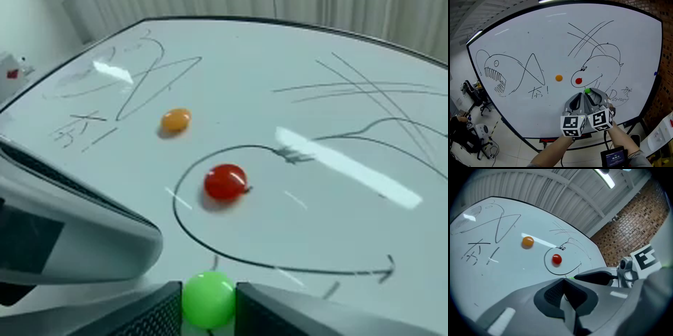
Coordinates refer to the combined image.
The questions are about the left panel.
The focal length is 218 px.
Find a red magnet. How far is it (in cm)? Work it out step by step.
Pixel: (224, 185)
Edges: (209, 199), (240, 168)
Size in the image = √((240 − 209)² + (199 − 168)²) = 44 px
Real size ≈ 2.9 cm
Distance = focal length × real size / size in the image = 218 × 2.9 / 44 = 14.4 cm
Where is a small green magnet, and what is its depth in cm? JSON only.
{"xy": [208, 296], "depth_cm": 10.2}
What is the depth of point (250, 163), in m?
0.158
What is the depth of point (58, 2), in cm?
237.5
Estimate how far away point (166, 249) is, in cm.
13.1
